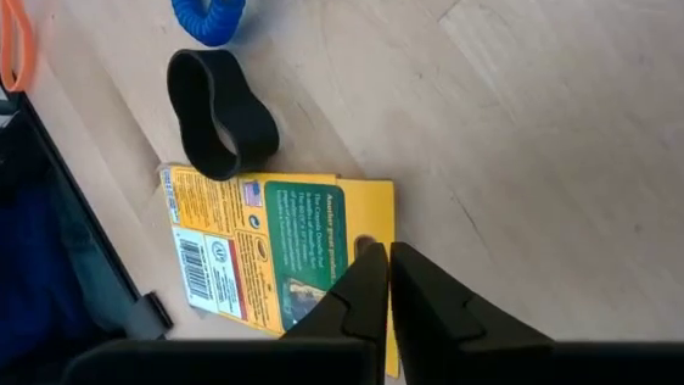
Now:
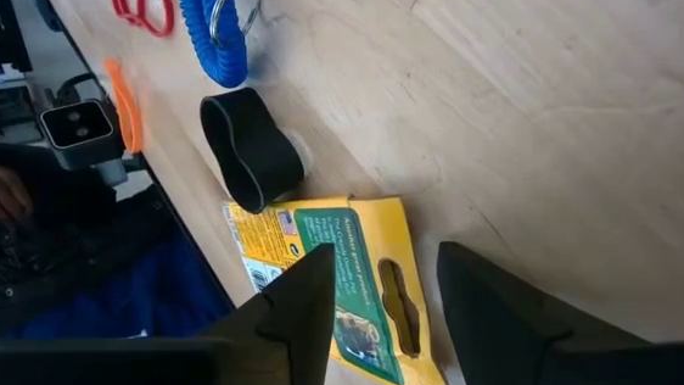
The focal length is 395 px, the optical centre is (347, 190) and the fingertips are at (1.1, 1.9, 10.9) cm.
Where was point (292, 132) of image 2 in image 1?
[272, 104]
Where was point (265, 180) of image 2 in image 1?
[245, 147]
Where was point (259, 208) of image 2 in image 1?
[225, 177]
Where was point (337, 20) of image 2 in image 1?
[357, 10]
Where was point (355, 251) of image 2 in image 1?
[332, 227]
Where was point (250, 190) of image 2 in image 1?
[218, 157]
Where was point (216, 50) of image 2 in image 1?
[208, 3]
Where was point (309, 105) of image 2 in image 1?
[300, 82]
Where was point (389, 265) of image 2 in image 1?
[364, 242]
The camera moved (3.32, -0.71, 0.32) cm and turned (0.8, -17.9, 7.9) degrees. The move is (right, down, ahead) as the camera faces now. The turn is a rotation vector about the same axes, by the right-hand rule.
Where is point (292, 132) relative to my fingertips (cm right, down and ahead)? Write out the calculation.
Match in image 1: (272, 104)
Lens distortion: small
With the camera's turn undone = (272, 104) rotated by (-0.8, 17.9, -7.9) degrees = (386, 113)
Shift in x = 386 - 292 = 94 px
Pixels from centre = 386 - 347 = 39 px
Depth = (focal length · move right - pixels from centre · move ahead) / shift = (395 · 3.32 - 39 · 0.32) / 94 = (1311.4 - 12.48) / 94 = 1298.92 / 94 = 13.8 cm
Right of the camera = (x - centre x) · depth / focal length = (292 - 347) · 13.8 / 395 = -1.9 cm
Down from the camera = (y - centre y) · depth / focal length = (132 - 190) · 13.8 / 395 = -2.0 cm
Offset = (right, down, depth) - fingertips = (-1.9, -2.0, 13.8) - (1.1, 1.9, 10.9) = (-3.0, -3.9, 2.9) cm
Between the fingers? no
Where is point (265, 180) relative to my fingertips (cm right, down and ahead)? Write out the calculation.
Match in image 1: (245, 147)
Lens distortion: small
With the camera's turn undone = (245, 147) rotated by (-0.8, 17.9, -7.9) degrees = (366, 159)
Shift in x = 366 - 265 = 101 px
Pixels from centre = 366 - 347 = 19 px
Depth = (focal length · move right - pixels from centre · move ahead) / shift = (395 · 3.32 - 19 · 0.32) / 101 = (1311.4 - 6.08) / 101 = 1305.32 / 101 = 12.9 cm
Right of the camera = (x - centre x) · depth / focal length = (265 - 347) · 12.9 / 395 = -2.7 cm
Down from the camera = (y - centre y) · depth / focal length = (180 - 190) · 12.9 / 395 = -0.3 cm
Offset = (right, down, depth) - fingertips = (-2.7, -0.3, 12.9) - (1.1, 1.9, 10.9) = (-3.8, -2.2, 2.0) cm
Between the fingers? no
